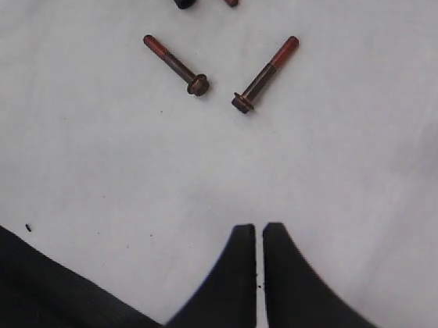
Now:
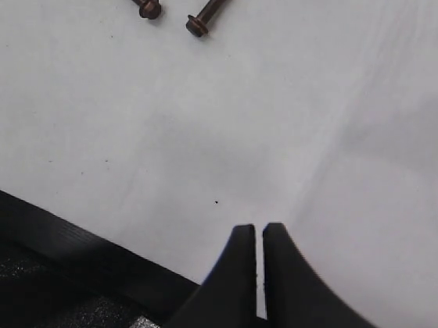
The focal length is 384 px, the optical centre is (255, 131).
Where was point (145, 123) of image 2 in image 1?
[190, 198]
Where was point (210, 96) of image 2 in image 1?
[255, 172]
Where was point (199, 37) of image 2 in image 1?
[244, 113]
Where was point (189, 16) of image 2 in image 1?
[235, 94]
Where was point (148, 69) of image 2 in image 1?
[194, 144]
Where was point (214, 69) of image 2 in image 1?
[260, 144]
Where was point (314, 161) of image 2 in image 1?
[366, 246]
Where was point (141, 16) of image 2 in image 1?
[189, 92]
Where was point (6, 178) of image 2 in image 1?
[58, 248]
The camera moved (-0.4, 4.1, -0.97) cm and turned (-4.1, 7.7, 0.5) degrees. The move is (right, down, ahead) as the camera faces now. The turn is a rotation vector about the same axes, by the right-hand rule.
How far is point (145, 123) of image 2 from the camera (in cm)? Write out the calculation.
Same point in image 1: (190, 198)
Lens distortion: small
With the camera's turn undone = (190, 198) rotated by (4.1, -7.7, -0.5) degrees = (137, 172)
Parallax in y = 172 - 123 = 49 px
Pixels from centre = 172 - 131 = 41 px
Depth = (focal length * move down - pixels from centre * move ahead) / parallax = (384 * 4.1 - 41 * (-0.97)) / 49 = (1574.4 - (-39.77)) / 49 = 1614.17 / 49 = 32.9 cm
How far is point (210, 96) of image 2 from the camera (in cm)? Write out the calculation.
Same point in image 1: (255, 172)
Lens distortion: small
With the camera's turn undone = (255, 172) rotated by (4.1, -7.7, -0.5) degrees = (203, 145)
Parallax in y = 145 - 96 = 49 px
Pixels from centre = 145 - 131 = 14 px
Depth = (focal length * move down - pixels from centre * move ahead) / parallax = (384 * 4.1 - 14 * (-0.97)) / 49 = (1574.4 - (-13.58)) / 49 = 1587.98 / 49 = 32.4 cm
